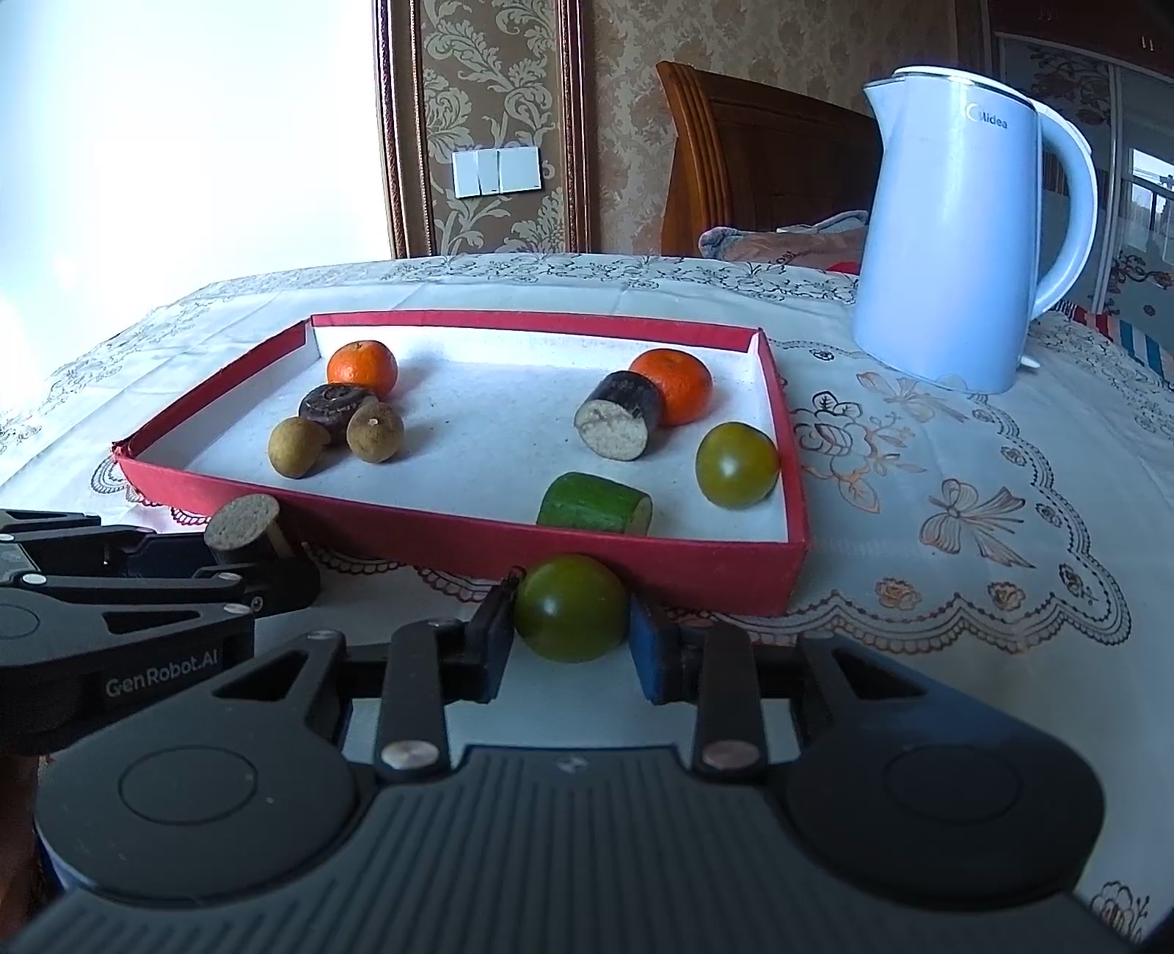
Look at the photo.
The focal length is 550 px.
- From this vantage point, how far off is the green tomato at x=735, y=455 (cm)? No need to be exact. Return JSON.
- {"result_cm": 20}
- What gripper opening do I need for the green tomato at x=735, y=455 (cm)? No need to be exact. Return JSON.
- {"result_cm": 3}
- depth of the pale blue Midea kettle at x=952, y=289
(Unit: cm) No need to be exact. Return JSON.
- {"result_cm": 30}
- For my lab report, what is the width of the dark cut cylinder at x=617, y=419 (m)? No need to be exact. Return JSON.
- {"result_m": 0.03}
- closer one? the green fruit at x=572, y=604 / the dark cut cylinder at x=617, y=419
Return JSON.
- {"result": "green fruit"}
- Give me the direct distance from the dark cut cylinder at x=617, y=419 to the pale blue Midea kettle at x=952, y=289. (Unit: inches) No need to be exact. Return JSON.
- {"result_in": 11}
